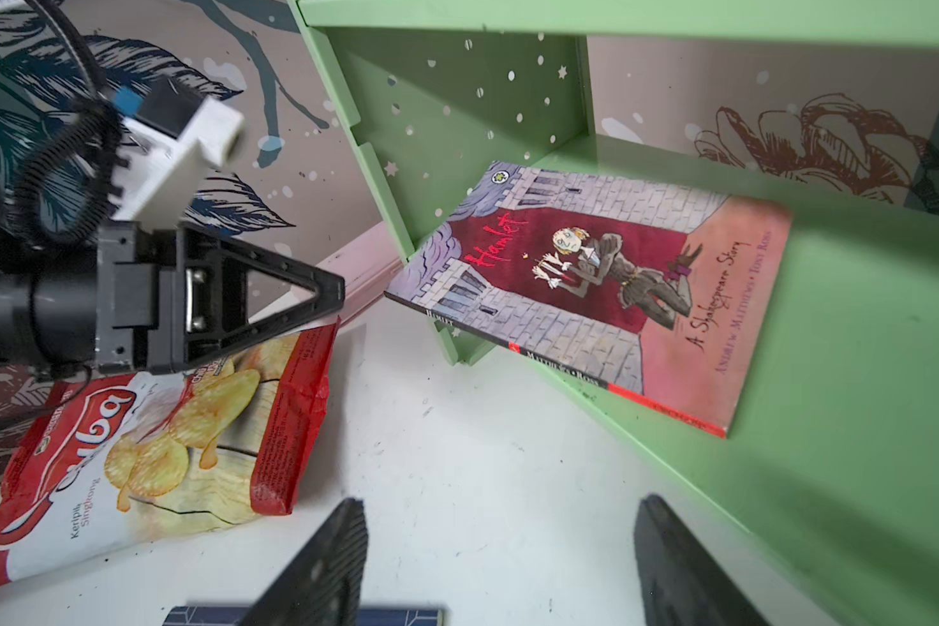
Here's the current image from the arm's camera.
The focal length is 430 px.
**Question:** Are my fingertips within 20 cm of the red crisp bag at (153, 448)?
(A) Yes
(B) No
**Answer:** B

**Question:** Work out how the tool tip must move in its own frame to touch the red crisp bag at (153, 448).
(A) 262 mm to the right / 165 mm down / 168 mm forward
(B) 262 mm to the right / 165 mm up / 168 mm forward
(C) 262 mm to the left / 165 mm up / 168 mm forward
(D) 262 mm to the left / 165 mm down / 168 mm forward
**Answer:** D

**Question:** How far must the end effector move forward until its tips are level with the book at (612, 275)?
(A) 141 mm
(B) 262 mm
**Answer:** A

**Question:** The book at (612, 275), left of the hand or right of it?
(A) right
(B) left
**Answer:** A

